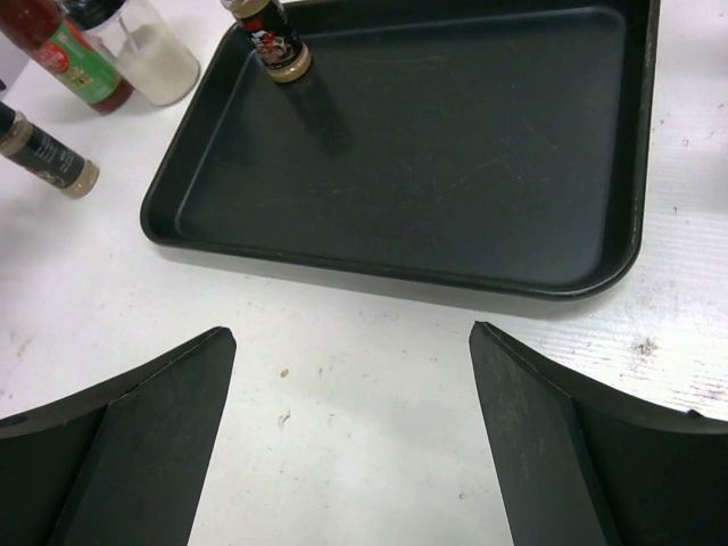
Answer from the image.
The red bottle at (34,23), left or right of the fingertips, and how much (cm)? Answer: 27.7 to the left
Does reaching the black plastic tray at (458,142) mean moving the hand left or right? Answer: right
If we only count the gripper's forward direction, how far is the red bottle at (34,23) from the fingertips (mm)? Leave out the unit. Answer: 332
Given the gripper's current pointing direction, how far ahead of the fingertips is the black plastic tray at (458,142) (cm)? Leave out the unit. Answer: 18.2
